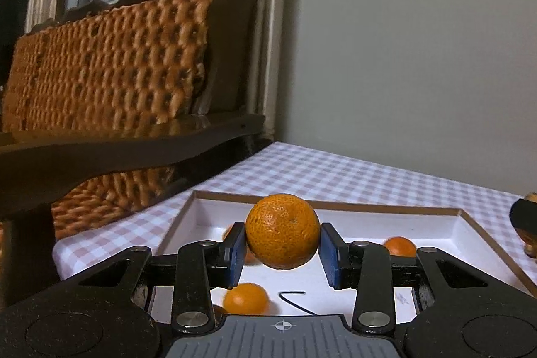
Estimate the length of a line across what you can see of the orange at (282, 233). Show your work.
Real size: about 3.6 cm
Opposite edges: (282, 193), (282, 269)
Size in the image = 269 - 193 = 76 px
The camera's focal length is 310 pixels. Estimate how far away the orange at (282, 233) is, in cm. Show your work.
Distance = focal length * real size / size in the image = 310 * 3.6 / 76 = 14.7 cm
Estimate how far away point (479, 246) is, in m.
0.284
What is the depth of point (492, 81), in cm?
51.7
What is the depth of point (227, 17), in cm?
58.5
